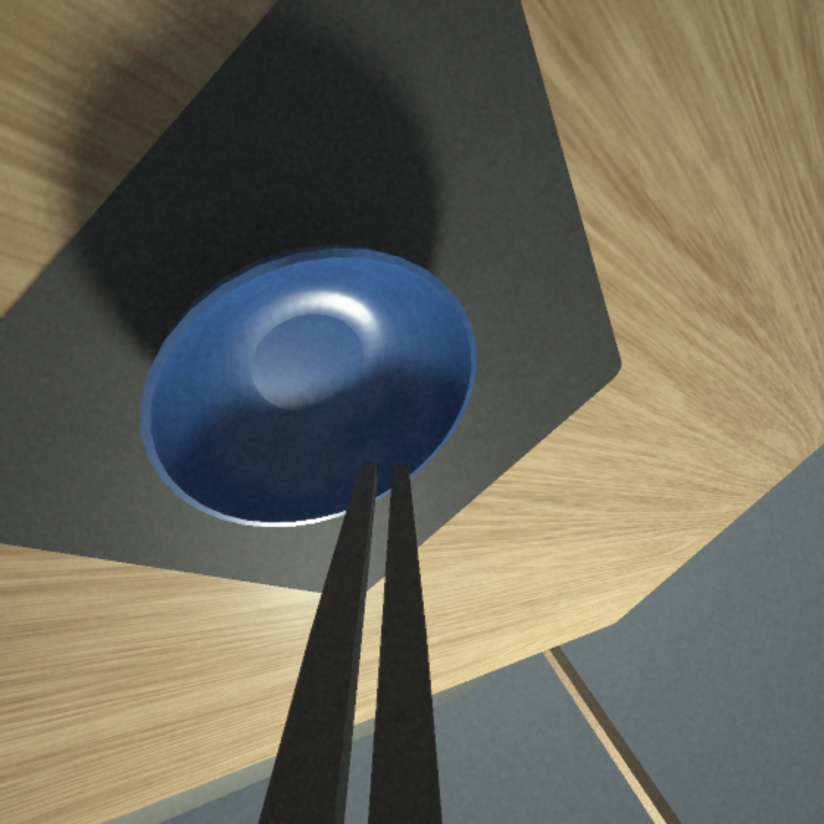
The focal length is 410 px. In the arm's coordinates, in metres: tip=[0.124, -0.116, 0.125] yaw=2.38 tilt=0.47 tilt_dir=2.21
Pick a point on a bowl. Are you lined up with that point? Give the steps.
Bowl: pixel (306, 383)
Going straight down, the gripper lands at: (318, 353)
Offset right in the image ≈ -0.009 m
Offset up in the image ≈ -0.017 m
Image right, in the arm's axes = (cos(yaw), sin(yaw)) = (cos(2.38), sin(2.38)) = (-0.724, 0.690)
Image up, in the arm's axes = (-sin(yaw), cos(yaw)) = (-0.690, -0.724)
Move = offset right × image right + offset up × image up = -0.009 × (-0.724, 0.690) + (-0.017) × (-0.690, -0.724) = (0.018, 0.006) m
Target = tip + move = (0.124, -0.116) + (0.018, 0.006) = (0.142, -0.110) m
Distance to move = √(0.018² + 0.006²) = 0.019 m
Lined up (within 0.02 m)? 0.019 < 0.02, so yes
